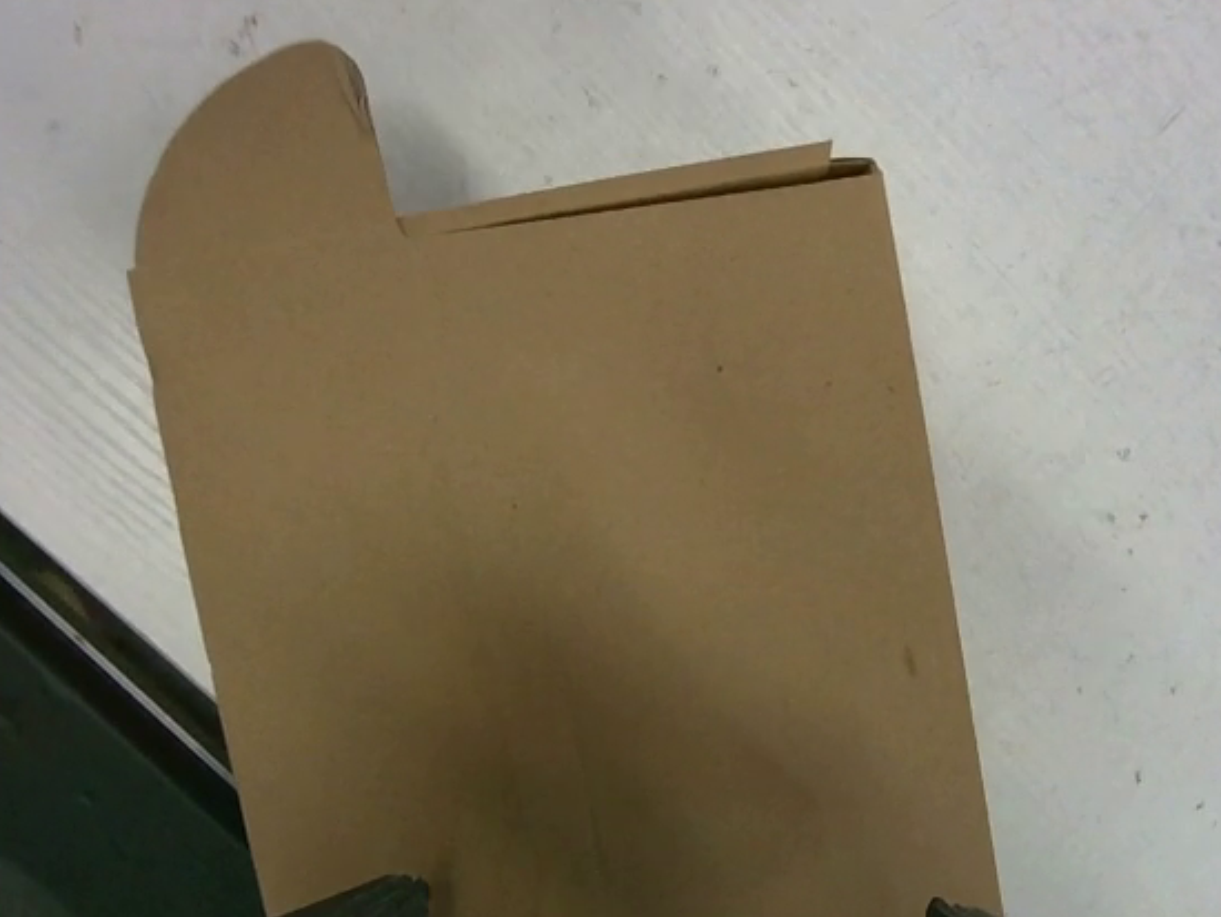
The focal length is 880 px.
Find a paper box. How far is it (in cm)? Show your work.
Location: (556, 480)
Edges: (200, 617), (934, 496)
Apparent size = sqrt((934 - 200)**2 + (617 - 496)**2) = 744 px
Actual size ~ 13.2 cm
Distance = focal length * actual size / apparent size = 880 * 13.2 / 744 = 15.6 cm
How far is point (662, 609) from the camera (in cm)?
15.8
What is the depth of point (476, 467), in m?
0.152
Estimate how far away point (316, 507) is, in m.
0.148
